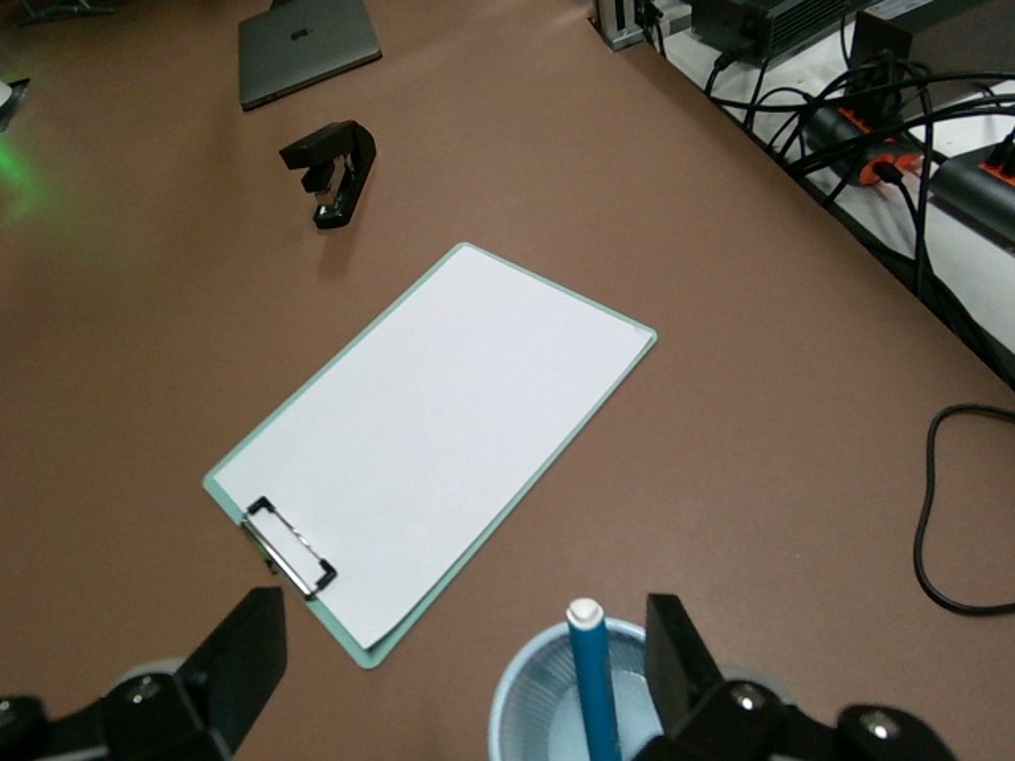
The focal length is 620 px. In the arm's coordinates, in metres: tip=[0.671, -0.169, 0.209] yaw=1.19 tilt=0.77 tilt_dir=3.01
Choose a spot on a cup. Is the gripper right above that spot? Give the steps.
Cup: pixel (532, 706)
Going straight down, the gripper lands at: (574, 708)
Error right in the image ~ -0.014 m
Error up in the image ~ -0.002 m
Image right, in the arm's axes = (cos(yaw), sin(yaw)) = (cos(1.19), sin(1.19)) = (0.372, 0.928)
Image up, in the arm's axes = (-sin(yaw), cos(yaw)) = (-0.928, 0.372)
Move = error right * image right + error up * image up = -0.014 * (0.372, 0.928) + (-0.002) * (-0.928, 0.372) = (-0.003, -0.014) m
Goal = tip + move = (0.671, -0.169) + (-0.003, -0.014) = (0.668, -0.183) m
Length of the move = sqrt((-0.003)**2 + (-0.014)**2) = 0.014 m
Lined up (within 0.02 m)? 0.014 < 0.02, so yes
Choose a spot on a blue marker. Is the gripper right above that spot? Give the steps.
Blue marker: pixel (595, 685)
Going straight down, the gripper lands at: (574, 708)
Error right in the image ~ 0.018 m
Error up in the image ~ 0.000 m
Image right, in the arm's axes = (cos(yaw), sin(yaw)) = (cos(1.19), sin(1.19)) = (0.372, 0.928)
Image up, in the arm's axes = (-sin(yaw), cos(yaw)) = (-0.928, 0.372)
Move = error right * image right + error up * image up = 0.018 * (0.372, 0.928) + 0.000 * (-0.928, 0.372) = (0.007, 0.017) m
Goal = tip + move = (0.671, -0.169) + (0.007, 0.017) = (0.678, -0.152) m
Length of the move = sqrt(0.007**2 + 0.017**2) = 0.018 m
Lined up (within 0.02 m)? 0.018 < 0.02, so yes
